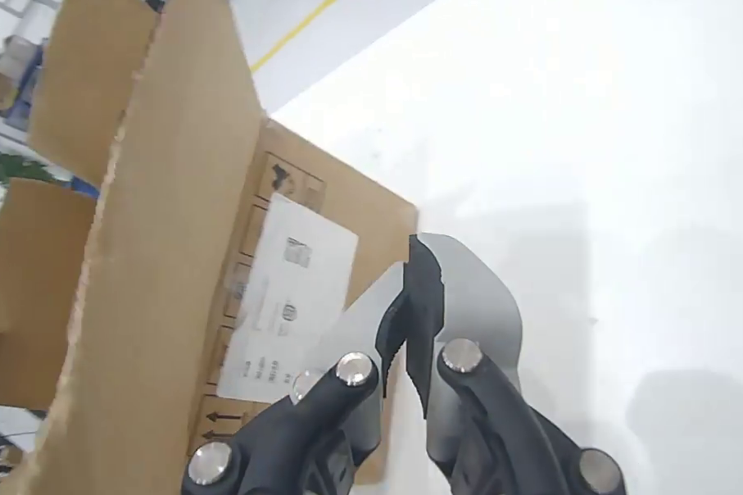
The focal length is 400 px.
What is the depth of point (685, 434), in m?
0.19
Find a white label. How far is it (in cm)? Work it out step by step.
Pixel: (295, 293)
Edges: (264, 401), (317, 215)
Span in the image = √((317 − 264)² + (401 − 215)²) = 193 px
Actual span ≈ 13.0 cm
Distance = focal length × actual span ÷ span in the image = 400 × 13.0 ÷ 193 = 26.9 cm
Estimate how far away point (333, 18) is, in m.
2.23
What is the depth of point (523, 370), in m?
0.26
